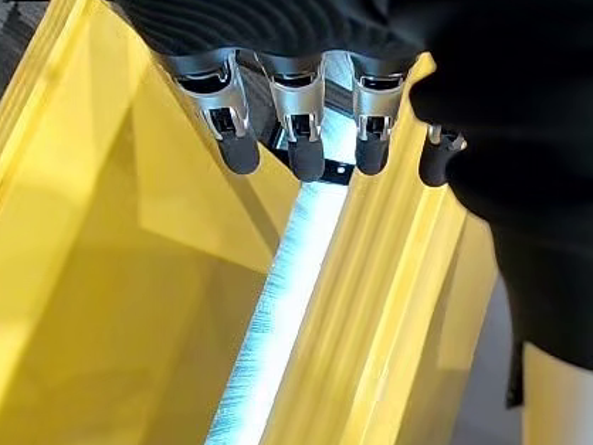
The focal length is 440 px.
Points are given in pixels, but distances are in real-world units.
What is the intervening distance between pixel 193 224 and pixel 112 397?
21.4cm

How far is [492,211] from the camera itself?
59 mm

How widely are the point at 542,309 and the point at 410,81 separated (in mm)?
157

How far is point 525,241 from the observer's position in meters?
0.06

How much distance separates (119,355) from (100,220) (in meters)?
0.15

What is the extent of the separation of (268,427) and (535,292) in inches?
7.19

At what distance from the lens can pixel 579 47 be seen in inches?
1.81

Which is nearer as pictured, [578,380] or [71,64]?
[578,380]

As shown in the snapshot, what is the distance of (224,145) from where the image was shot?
16.5 centimetres

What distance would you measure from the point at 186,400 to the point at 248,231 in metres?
0.24

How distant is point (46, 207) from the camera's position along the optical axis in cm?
41.4

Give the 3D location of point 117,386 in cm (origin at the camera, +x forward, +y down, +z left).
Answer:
(49.4, 18.3, 19.8)

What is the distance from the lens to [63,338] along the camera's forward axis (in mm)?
438

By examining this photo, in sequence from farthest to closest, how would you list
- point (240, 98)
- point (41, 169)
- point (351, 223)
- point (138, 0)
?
point (41, 169), point (351, 223), point (240, 98), point (138, 0)

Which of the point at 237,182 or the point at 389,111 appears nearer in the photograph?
the point at 389,111

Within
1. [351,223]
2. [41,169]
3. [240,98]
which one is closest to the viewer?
[240,98]

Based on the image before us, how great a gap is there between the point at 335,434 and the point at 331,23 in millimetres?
173

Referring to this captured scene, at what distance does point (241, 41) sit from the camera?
0.311 ft

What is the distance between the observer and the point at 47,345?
42.7 cm

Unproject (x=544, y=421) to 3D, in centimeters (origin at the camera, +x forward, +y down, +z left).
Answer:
(6.4, 3.1, -3.9)

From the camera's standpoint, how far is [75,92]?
42.5 centimetres

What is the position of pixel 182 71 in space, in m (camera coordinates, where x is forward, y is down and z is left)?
(0.115, -0.036, 0.027)
